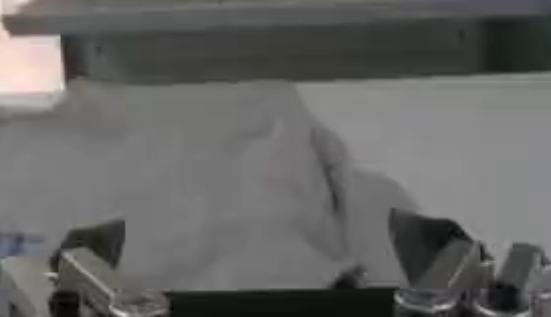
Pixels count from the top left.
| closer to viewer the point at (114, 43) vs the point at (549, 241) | the point at (549, 241) |
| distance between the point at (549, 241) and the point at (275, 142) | 7.3 in |
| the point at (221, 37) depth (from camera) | 56.2 in |
